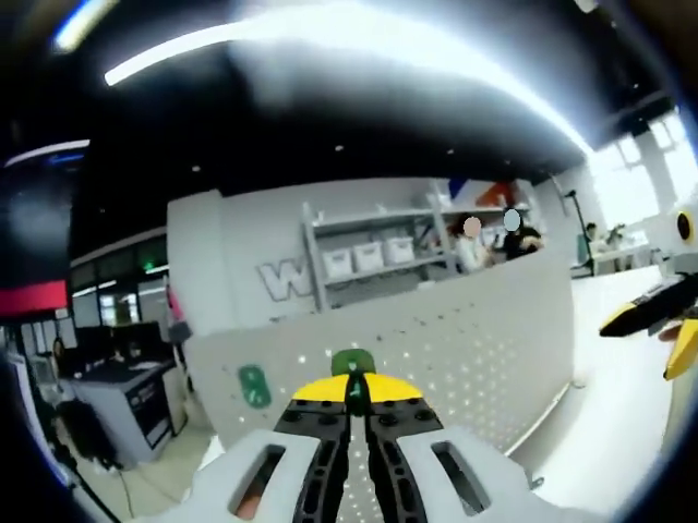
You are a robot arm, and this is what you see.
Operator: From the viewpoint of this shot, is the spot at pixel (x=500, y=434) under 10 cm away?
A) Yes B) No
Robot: B)
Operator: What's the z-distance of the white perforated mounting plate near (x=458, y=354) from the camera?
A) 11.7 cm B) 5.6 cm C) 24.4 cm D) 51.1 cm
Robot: C)
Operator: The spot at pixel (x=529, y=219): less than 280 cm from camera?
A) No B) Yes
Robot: A)
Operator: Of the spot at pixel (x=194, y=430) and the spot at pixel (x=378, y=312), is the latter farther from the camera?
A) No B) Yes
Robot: A)
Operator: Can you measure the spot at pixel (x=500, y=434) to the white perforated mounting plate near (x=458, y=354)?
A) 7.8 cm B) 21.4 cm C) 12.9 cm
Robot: B)
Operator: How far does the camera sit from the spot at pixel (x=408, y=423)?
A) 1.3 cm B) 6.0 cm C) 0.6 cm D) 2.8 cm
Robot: B)
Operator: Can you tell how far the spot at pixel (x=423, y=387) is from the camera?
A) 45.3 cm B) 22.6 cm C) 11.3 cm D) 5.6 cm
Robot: B)
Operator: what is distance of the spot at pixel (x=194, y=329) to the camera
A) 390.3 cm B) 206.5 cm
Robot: B)
